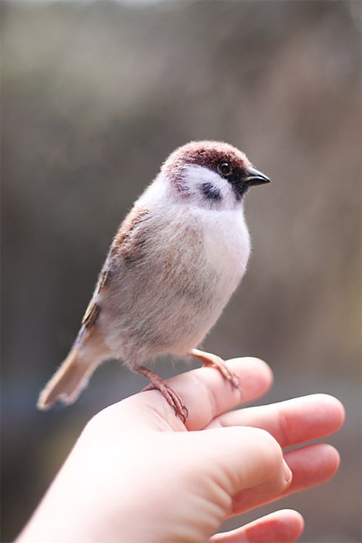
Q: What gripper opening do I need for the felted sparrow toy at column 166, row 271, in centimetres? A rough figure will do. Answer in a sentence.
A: For the felted sparrow toy at column 166, row 271, the width is 5 cm.
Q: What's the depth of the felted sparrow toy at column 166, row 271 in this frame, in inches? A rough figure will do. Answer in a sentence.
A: Along the camera's viewing axis, the felted sparrow toy at column 166, row 271 is 12 in out.
